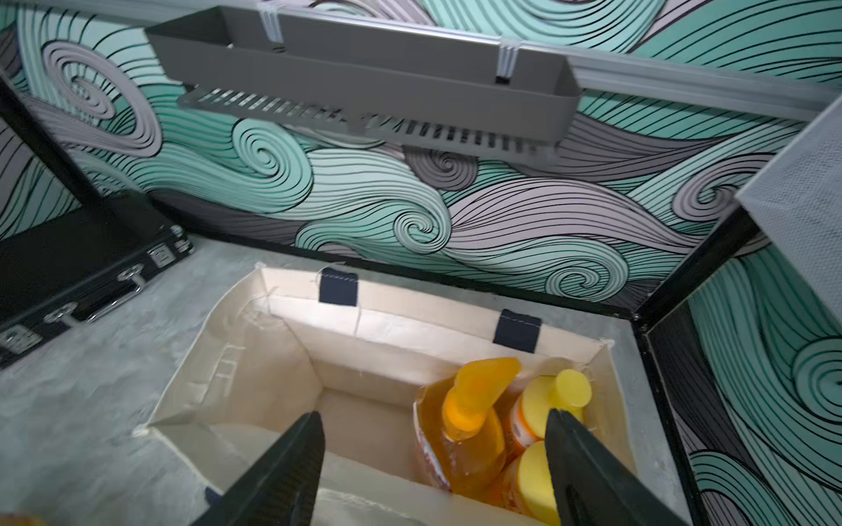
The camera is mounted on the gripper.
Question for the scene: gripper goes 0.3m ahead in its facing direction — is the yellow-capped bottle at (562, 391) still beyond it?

no

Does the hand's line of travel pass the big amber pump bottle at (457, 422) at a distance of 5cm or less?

no

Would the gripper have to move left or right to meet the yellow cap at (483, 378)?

right

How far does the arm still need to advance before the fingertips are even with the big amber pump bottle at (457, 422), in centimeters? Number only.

9.7

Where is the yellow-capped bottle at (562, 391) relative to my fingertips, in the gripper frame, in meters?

right: 0.106, then down: 0.106, then forward: 0.107

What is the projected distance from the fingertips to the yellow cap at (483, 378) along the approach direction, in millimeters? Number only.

108

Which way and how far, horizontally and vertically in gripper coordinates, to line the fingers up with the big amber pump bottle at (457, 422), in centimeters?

right: 2.2, then down: 12.8

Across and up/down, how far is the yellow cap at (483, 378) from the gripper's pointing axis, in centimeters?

right: 4.2, then down: 9.5

